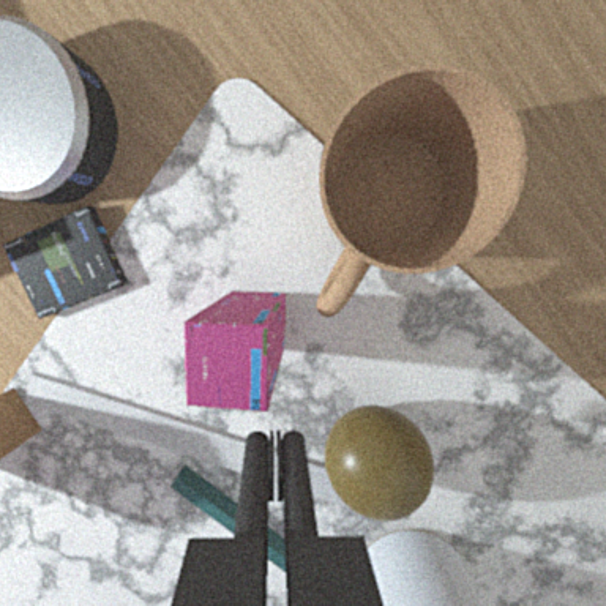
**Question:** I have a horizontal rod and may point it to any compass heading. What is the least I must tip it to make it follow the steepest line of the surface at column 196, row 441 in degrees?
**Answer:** About 0°.

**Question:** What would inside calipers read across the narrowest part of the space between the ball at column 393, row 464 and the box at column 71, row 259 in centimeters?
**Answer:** About 14.8 centimetres.

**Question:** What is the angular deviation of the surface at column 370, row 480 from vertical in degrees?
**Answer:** About 68°.

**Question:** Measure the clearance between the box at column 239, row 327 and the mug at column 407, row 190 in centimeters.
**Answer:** About 1.7 centimetres.

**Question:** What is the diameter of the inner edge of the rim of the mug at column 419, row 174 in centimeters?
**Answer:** About 6.8 centimetres.

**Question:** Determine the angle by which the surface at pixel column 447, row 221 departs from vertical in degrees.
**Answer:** About 4°.

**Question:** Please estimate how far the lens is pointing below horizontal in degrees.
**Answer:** About 79°.

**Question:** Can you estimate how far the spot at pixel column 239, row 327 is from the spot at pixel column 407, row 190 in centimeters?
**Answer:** About 12.2 centimetres.

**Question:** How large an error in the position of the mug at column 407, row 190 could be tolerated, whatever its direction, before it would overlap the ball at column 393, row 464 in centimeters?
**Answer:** About 5.8 centimetres.

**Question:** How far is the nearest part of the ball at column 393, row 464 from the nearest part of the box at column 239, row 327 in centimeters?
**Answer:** About 4.6 centimetres.

